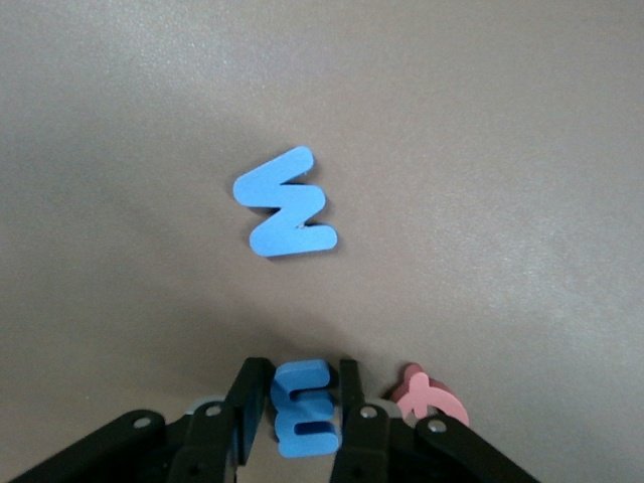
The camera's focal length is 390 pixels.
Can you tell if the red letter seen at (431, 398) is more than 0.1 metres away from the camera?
Yep
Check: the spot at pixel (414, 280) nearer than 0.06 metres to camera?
Nope
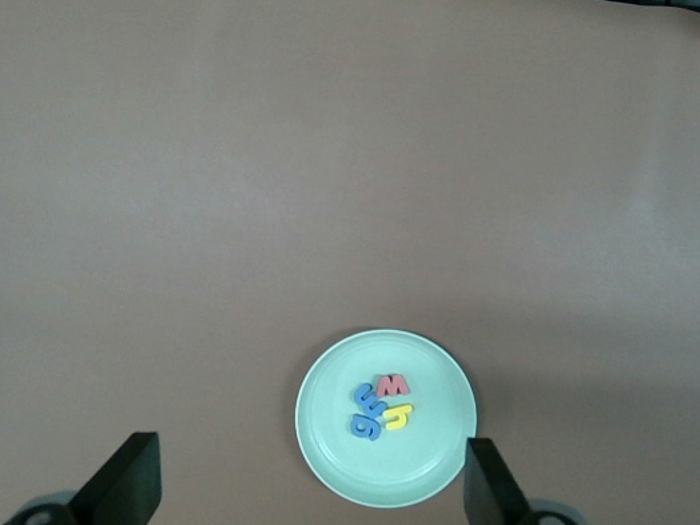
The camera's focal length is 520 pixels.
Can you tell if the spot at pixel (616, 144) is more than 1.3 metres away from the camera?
Nope
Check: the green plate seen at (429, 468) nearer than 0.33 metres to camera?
Nope
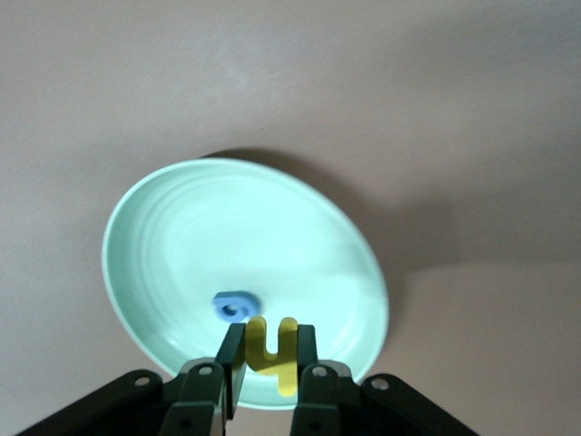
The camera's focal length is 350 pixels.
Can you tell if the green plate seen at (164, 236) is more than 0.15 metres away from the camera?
Yep
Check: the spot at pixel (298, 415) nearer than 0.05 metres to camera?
Nope
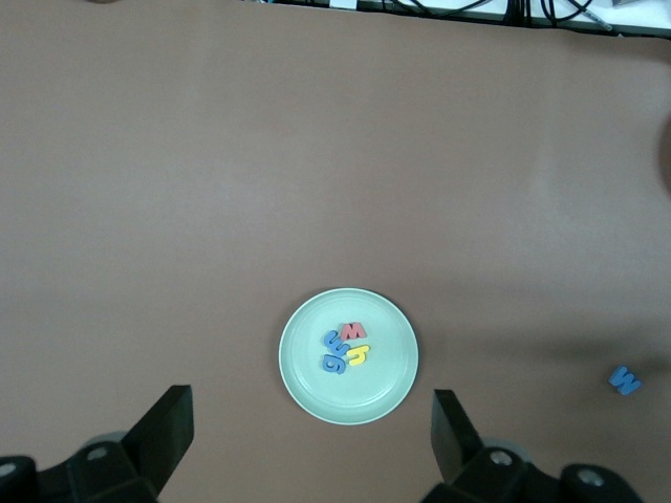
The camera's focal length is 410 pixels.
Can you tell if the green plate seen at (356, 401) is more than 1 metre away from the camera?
Nope
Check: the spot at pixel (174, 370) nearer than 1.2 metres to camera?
Yep
